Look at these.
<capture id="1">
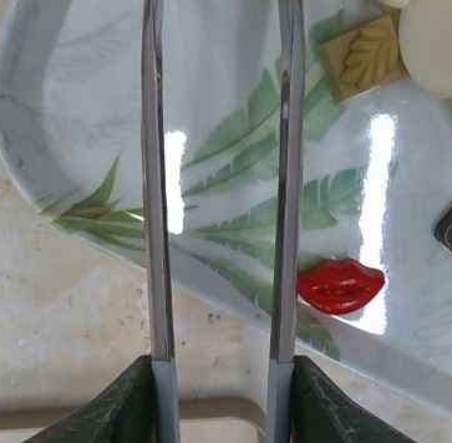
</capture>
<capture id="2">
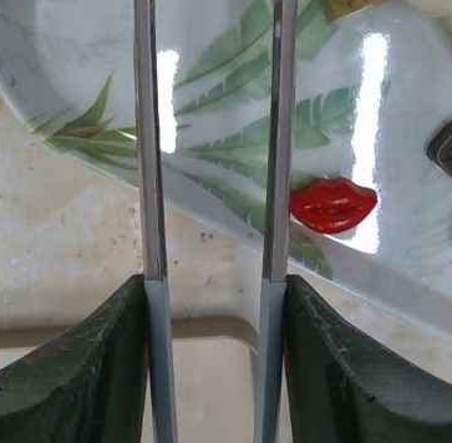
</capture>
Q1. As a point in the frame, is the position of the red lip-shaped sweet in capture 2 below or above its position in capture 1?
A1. above

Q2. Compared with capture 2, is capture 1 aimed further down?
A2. no

